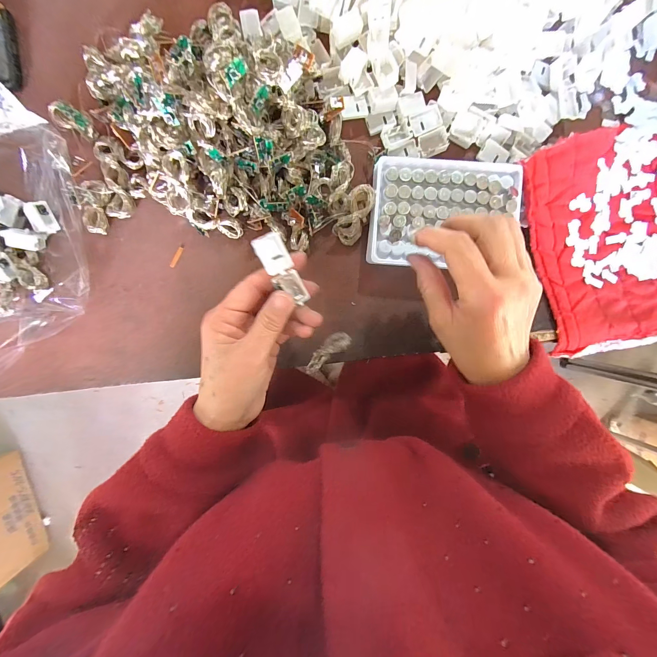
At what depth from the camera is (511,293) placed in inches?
7.48

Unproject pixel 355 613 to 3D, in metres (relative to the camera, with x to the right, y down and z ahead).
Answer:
(0.013, 0.141, 0.149)

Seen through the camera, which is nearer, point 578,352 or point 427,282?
point 427,282

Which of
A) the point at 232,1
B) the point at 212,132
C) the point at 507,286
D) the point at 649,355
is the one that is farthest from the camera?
the point at 649,355

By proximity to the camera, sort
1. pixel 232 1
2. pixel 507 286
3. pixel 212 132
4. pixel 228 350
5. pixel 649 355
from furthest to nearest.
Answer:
pixel 649 355 > pixel 232 1 > pixel 212 132 > pixel 228 350 > pixel 507 286

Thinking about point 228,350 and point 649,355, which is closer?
point 228,350

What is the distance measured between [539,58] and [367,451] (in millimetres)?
392

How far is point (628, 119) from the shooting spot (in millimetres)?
288

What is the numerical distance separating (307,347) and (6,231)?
0.306 metres

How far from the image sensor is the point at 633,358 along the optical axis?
107.0 cm

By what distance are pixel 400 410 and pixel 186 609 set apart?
0.857 ft

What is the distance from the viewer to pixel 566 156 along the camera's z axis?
0.271m

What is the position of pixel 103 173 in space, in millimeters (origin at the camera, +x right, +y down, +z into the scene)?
(-215, -148, 287)

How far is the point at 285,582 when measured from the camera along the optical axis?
17.0 centimetres

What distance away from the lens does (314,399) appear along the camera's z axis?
38.0 cm

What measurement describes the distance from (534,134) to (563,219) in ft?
0.279

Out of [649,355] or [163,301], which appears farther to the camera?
[649,355]

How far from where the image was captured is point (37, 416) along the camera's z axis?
105.0cm

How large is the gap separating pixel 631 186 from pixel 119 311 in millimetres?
521

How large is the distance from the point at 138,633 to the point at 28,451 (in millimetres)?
1337

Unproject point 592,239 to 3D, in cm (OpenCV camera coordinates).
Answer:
(25.7, -8.6, 29.2)

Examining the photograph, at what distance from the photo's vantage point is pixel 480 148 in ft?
0.934

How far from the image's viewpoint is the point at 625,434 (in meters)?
1.009
